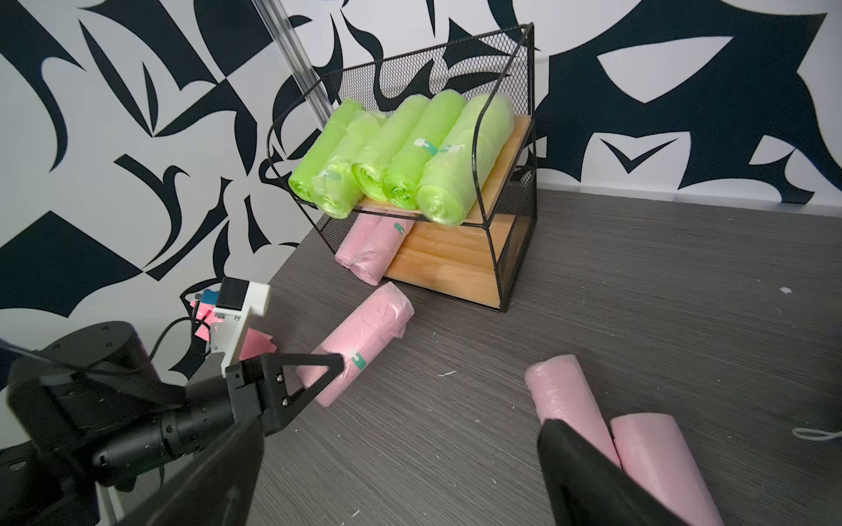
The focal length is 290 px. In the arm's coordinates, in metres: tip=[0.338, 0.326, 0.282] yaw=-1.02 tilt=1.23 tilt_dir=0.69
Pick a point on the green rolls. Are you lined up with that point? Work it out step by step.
Green rolls: pixel (401, 155)
Where the gripper would land, going straight down: (511, 515)
Offset right in the image ≈ -0.022 m
Offset up in the image ≈ 0.252 m
Image right, in the arm's axes = (cos(yaw), sin(yaw)) = (cos(-1.02), sin(-1.02)) = (0.523, -0.852)
Image up, in the arm's axes = (-sin(yaw), cos(yaw)) = (0.852, 0.523)
Move = offset right · image right + offset up · image up = -0.022 · (0.523, -0.852) + 0.252 · (0.852, 0.523) = (0.203, 0.151) m
New position = tip + move = (0.338, 0.326) + (0.203, 0.151) = (0.541, 0.477) m
Length of the move = √(0.203² + 0.151²) = 0.253 m
Lined up (within 0.02 m)? 0.253 ≥ 0.02, so no
